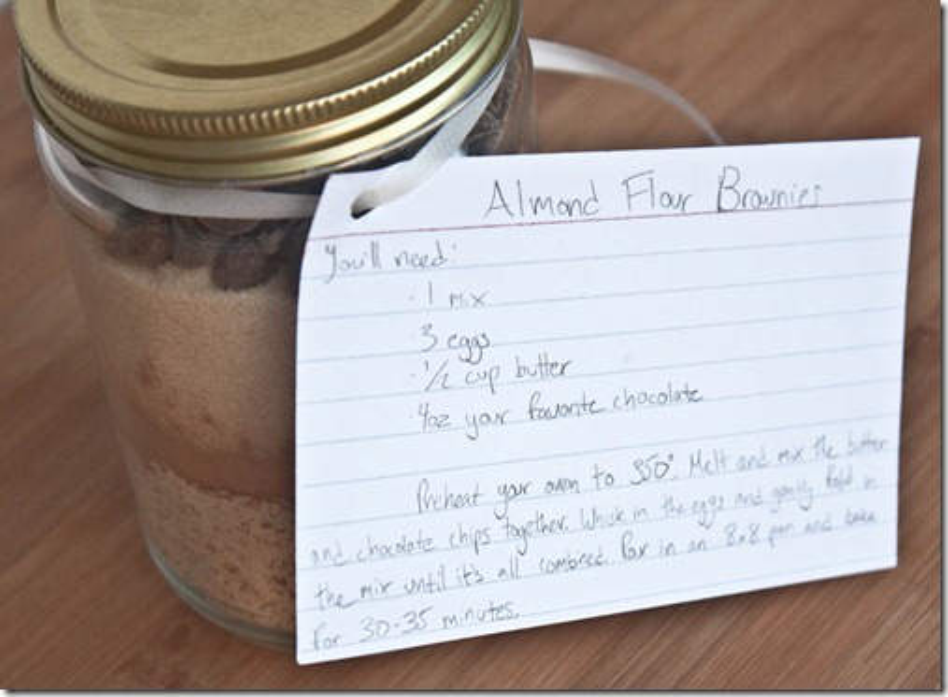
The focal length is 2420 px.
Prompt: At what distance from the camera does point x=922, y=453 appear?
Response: 0.571 m

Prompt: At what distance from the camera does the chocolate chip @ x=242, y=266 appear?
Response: 0.465 m

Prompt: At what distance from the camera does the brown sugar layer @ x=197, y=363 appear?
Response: 0.477 m

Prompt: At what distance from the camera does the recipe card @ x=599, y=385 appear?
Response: 0.511 m

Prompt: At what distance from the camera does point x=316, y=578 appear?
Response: 0.508 m

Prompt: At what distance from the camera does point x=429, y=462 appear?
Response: 0.502 m

